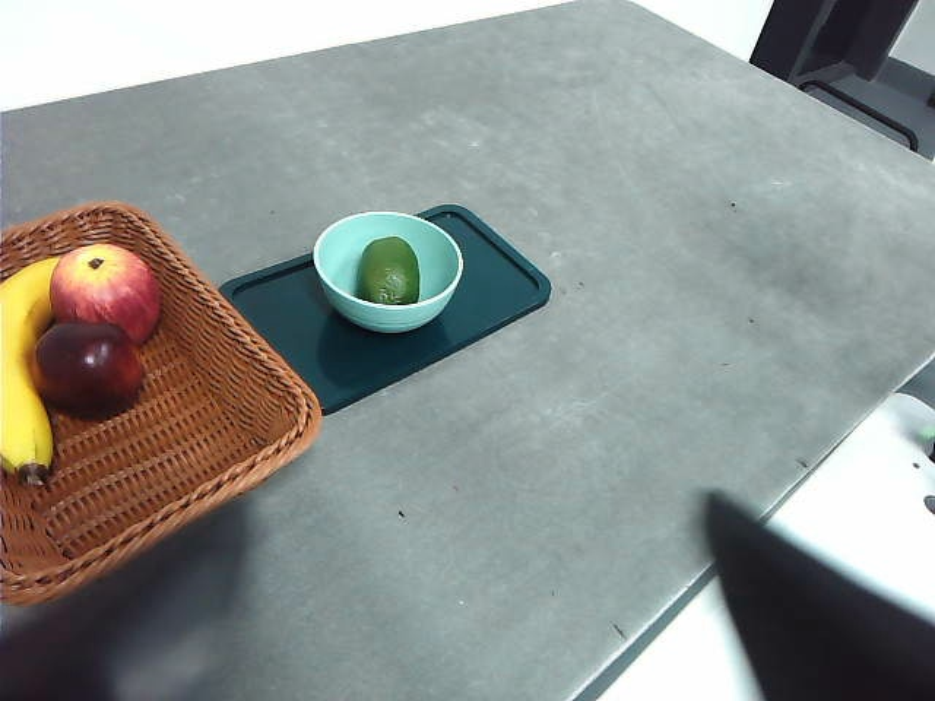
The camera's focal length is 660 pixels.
Is the banana at (18, 367) less than 0.18 metres from where the fingers end? Yes or no?
no

